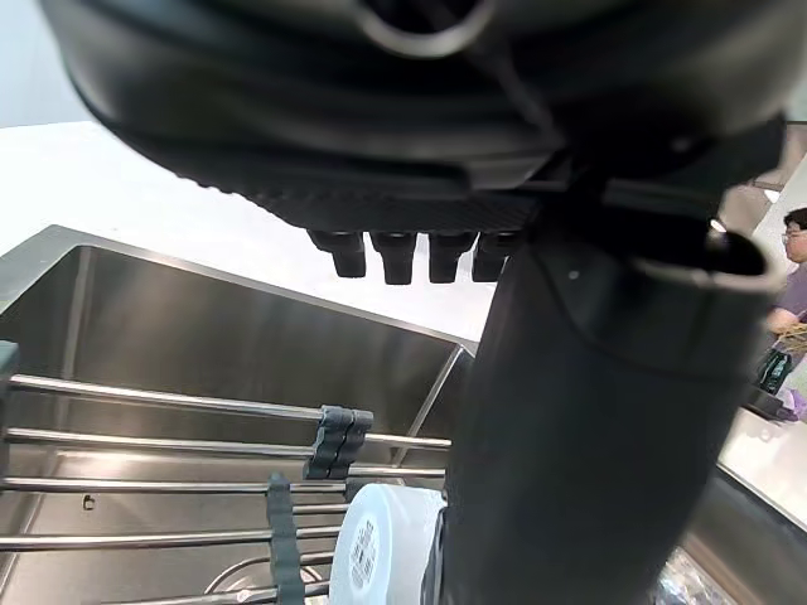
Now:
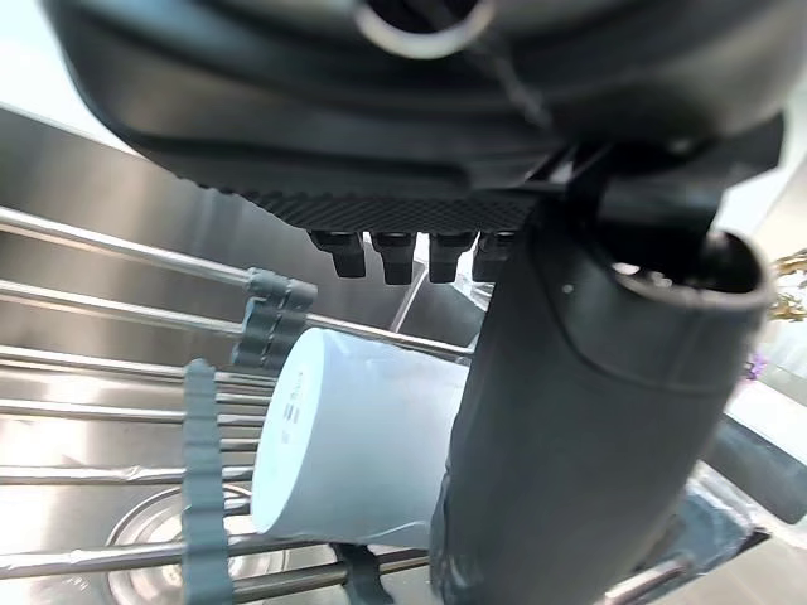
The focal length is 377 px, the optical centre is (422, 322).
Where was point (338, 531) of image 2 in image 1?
out of view
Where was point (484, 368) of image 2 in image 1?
on the gripper
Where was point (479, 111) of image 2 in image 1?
on the gripper
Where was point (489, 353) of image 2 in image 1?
on the gripper
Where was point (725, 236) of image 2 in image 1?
on the gripper
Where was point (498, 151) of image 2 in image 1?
on the gripper
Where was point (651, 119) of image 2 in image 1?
on the gripper
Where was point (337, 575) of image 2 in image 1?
out of view
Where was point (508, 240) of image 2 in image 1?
on the gripper
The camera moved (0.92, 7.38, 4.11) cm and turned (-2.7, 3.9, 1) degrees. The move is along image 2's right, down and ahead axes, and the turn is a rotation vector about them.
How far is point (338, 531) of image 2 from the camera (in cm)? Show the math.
Same point in image 1: out of view, so can't triangulate
Depth ≈ 11.0 cm
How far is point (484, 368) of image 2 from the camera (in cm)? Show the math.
Same point in image 1: it moves with the camera, so can't triangulate
Depth ≈ 6.3 cm
